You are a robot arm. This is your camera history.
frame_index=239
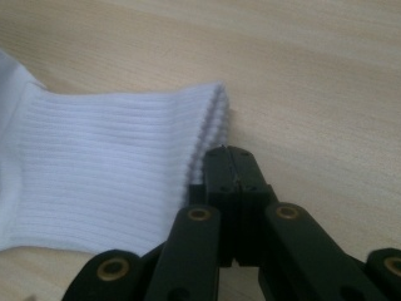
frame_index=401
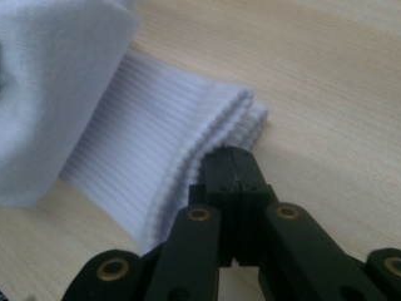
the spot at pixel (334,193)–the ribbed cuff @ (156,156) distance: 7.2 cm.
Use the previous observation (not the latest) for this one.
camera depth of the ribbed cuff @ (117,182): 10.7 cm.
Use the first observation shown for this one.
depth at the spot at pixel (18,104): 13.5 cm.
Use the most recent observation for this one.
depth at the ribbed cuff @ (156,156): 10.5 cm.
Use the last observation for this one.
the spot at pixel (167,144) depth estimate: 10.5 cm.
